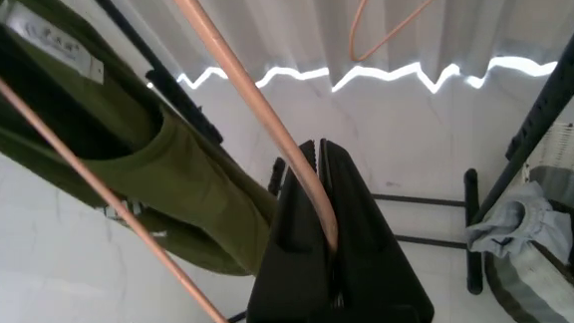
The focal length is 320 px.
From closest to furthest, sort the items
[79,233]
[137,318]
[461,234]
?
[461,234], [137,318], [79,233]

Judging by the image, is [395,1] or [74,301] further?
[74,301]

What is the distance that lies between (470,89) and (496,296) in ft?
2.61

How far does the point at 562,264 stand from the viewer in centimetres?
52.8

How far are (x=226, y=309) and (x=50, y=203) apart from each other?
118.2 centimetres

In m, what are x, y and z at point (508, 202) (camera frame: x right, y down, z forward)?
(0.397, 0.074, 0.560)

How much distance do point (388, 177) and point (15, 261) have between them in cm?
177.0

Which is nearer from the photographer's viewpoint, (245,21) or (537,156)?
(537,156)

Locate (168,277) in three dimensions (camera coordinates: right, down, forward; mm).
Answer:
(-466, 460, 1270)

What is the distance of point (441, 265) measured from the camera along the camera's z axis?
1018mm

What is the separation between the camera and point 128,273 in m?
1.34

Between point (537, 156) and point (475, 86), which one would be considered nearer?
point (537, 156)

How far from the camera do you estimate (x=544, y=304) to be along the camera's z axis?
0.67m

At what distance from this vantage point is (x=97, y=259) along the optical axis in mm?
1417

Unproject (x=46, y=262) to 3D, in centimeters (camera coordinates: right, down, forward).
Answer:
(-111.6, 47.0, 148.5)

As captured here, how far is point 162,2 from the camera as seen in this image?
1.41m

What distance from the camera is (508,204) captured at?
1.837ft

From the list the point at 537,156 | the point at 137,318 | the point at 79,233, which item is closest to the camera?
the point at 537,156

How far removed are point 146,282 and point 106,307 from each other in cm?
19.2

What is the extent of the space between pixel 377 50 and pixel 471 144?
53.5 cm

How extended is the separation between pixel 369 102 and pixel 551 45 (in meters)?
0.67

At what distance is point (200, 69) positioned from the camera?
1.75 meters

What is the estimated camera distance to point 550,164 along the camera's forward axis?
30.48 inches
